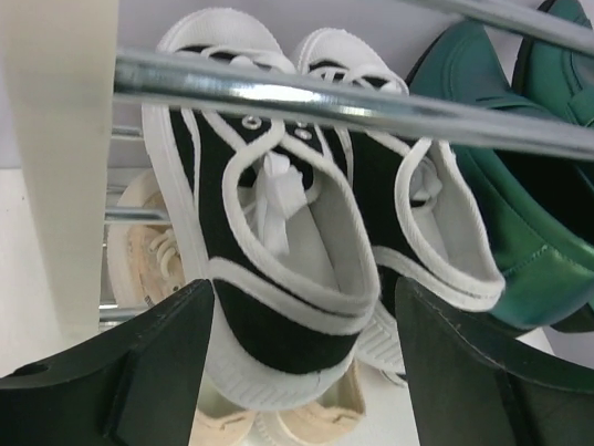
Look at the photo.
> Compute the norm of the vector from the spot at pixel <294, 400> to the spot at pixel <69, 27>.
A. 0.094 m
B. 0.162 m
B
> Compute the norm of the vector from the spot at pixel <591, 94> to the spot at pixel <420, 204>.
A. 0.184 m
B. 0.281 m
A
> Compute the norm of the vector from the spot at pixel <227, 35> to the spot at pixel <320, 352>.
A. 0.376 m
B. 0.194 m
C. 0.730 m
B
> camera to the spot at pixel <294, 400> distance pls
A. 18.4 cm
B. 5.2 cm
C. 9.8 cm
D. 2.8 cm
A
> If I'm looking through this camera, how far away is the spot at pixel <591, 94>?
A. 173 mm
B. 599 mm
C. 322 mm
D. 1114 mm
C
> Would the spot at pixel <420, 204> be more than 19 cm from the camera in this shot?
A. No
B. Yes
B
